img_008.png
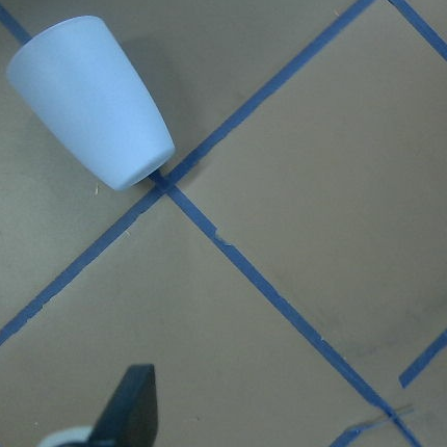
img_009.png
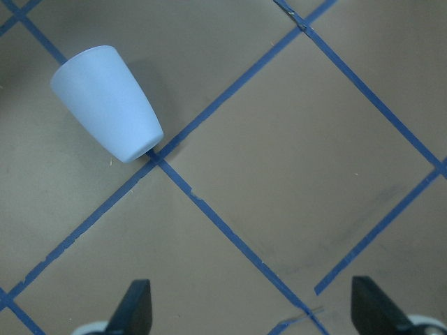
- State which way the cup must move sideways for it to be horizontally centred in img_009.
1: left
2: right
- 2
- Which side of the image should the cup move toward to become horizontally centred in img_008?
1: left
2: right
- 2
